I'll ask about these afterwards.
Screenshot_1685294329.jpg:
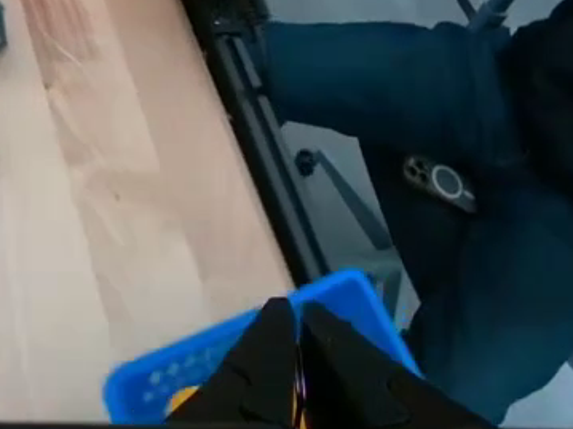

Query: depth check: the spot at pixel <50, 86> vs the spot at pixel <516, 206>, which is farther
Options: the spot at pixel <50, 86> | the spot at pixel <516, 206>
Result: the spot at pixel <516, 206>
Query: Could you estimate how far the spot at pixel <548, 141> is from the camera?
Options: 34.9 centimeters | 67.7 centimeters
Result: 67.7 centimeters
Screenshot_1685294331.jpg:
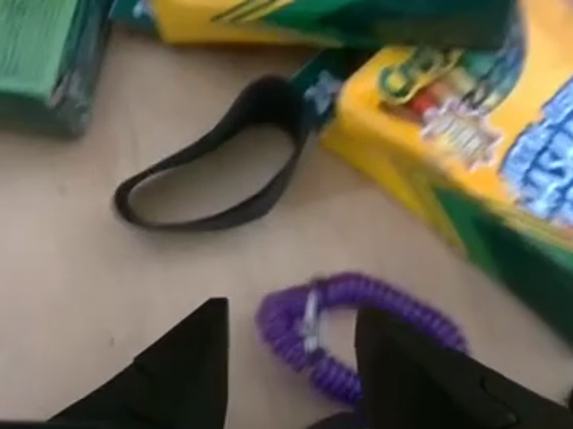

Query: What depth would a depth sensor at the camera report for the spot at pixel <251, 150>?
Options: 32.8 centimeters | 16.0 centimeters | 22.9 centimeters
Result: 16.0 centimeters
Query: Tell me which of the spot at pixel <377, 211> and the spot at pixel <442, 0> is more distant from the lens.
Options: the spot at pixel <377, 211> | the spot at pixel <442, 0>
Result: the spot at pixel <377, 211>
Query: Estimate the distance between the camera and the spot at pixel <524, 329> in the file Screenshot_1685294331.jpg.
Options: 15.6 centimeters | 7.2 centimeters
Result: 15.6 centimeters
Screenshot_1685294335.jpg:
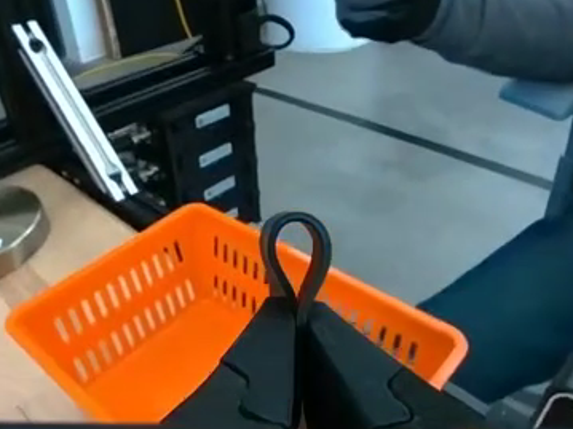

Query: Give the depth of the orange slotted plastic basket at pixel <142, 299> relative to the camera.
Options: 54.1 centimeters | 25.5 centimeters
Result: 25.5 centimeters
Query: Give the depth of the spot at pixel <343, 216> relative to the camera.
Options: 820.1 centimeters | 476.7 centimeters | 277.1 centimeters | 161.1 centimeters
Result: 161.1 centimeters
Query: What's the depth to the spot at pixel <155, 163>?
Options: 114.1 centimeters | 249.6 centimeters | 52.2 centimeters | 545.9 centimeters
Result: 52.2 centimeters
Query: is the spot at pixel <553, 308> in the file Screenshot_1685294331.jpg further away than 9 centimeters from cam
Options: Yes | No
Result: Yes
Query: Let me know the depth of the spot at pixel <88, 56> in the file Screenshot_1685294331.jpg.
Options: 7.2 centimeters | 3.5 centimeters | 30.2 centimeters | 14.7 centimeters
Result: 14.7 centimeters
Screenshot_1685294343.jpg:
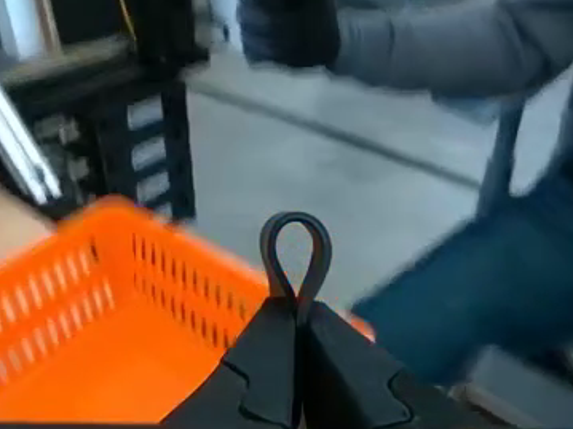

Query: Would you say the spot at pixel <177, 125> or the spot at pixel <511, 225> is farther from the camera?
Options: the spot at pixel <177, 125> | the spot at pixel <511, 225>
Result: the spot at pixel <511, 225>
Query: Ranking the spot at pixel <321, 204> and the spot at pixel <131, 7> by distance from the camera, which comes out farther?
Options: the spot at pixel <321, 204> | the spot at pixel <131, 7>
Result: the spot at pixel <321, 204>
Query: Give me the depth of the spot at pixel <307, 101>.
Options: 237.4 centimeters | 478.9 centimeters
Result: 237.4 centimeters
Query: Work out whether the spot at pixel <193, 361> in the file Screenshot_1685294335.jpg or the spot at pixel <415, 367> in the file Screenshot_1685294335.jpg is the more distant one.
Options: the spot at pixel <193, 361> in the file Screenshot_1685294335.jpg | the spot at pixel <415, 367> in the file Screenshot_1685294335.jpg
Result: the spot at pixel <193, 361> in the file Screenshot_1685294335.jpg
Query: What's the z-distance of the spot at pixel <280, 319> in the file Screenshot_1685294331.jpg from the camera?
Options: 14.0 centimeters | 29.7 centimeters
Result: 14.0 centimeters
